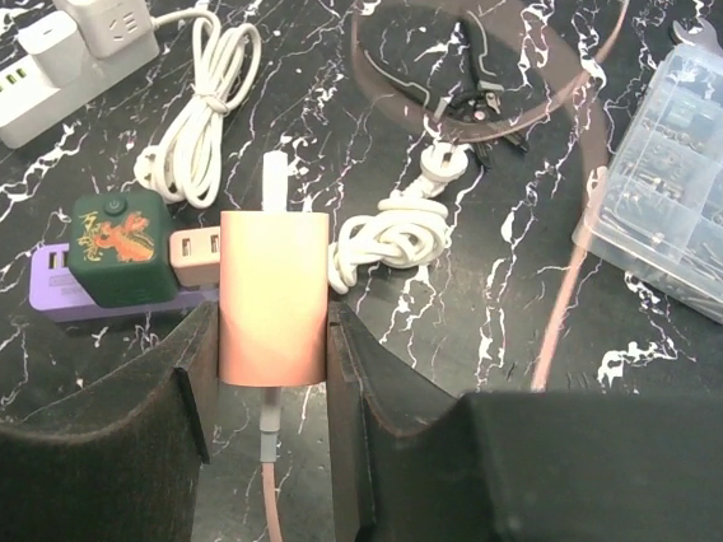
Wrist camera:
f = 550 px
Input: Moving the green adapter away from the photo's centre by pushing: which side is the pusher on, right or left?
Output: right
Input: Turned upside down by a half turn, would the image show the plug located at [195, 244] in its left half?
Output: no
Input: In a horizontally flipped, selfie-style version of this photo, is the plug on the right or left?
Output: right
